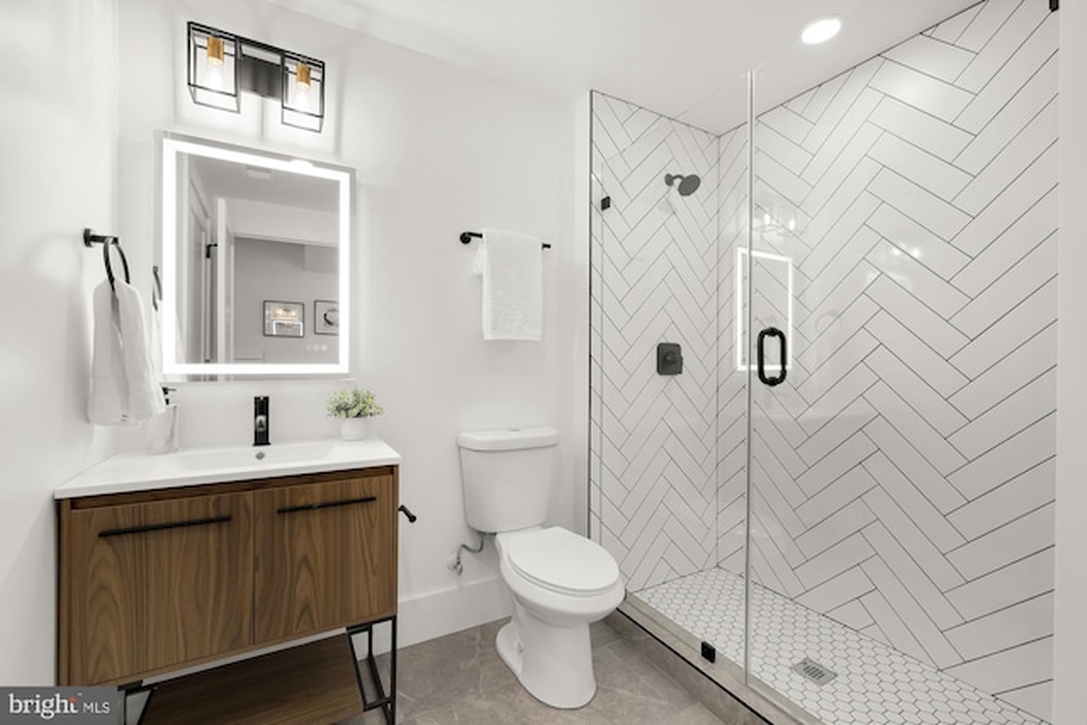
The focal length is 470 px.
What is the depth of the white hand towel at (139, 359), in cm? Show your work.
Edges: (133, 285), (145, 420)
True size ≈ 33.5 cm
Apparent size = sqrt((145 - 133)^2 + (420 - 285)^2) = 136 px
Depth = focal length * true size / apparent size = 470 * 33.5 / 136 = 115.8 cm
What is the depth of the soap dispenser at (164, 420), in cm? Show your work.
Edges: (163, 386), (163, 453)
True size ≈ 21.1 cm
Apparent size = 453 - 386 = 67 px
Depth = focal length * true size / apparent size = 470 * 21.1 / 67 = 148.0 cm
